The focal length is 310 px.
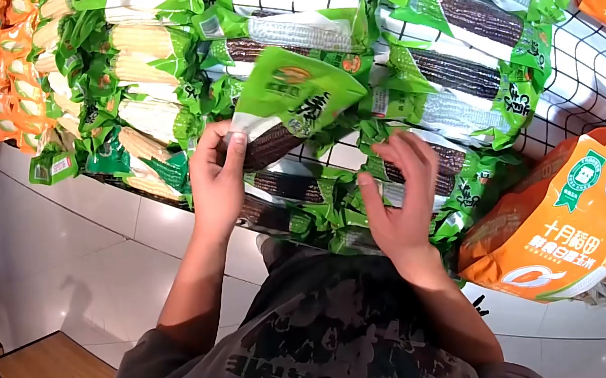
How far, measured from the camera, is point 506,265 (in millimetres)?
357

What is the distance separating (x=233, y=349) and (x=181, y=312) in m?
0.147

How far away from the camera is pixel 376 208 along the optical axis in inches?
13.21

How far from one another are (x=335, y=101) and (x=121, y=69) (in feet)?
1.278

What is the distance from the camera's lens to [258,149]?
359 mm

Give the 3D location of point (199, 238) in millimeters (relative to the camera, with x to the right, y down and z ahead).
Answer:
(-121, 58, 346)

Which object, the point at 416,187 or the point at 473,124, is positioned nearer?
the point at 416,187

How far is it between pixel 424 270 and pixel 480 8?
0.326m

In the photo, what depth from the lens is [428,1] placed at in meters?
0.295

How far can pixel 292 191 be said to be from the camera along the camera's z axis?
1.771ft

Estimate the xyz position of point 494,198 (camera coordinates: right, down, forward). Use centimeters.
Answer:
(31.4, 1.5, 44.0)

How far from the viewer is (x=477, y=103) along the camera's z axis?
356mm

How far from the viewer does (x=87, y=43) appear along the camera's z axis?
1.243ft

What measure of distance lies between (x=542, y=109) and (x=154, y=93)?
645 millimetres

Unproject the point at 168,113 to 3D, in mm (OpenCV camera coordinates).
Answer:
(-215, -120, 452)

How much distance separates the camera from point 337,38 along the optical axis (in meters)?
0.359

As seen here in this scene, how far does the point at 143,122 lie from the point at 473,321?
1.911 feet

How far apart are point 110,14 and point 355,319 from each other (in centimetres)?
53.6

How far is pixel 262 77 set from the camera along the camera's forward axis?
0.796ft

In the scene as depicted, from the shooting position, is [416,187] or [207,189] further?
[207,189]
